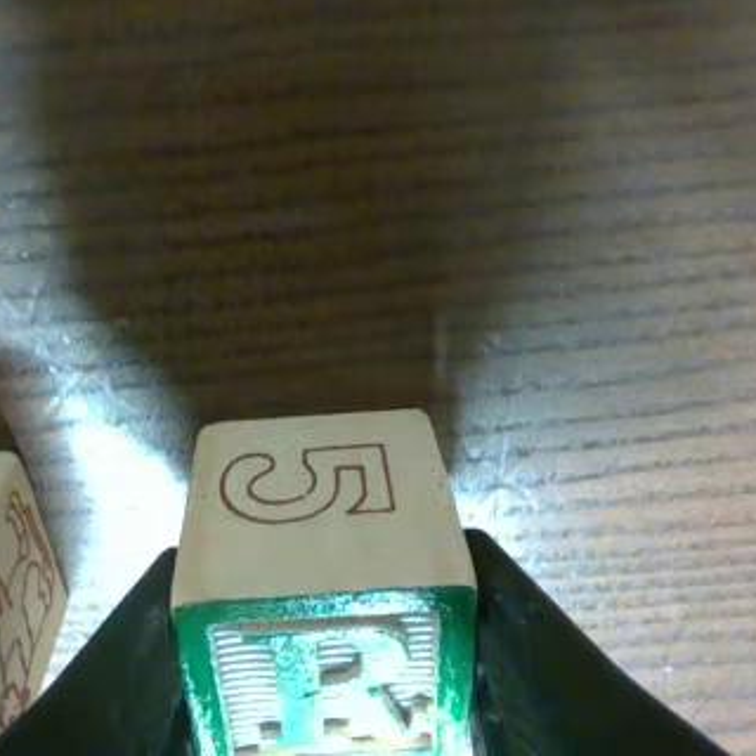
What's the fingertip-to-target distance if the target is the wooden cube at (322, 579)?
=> around 0.8in
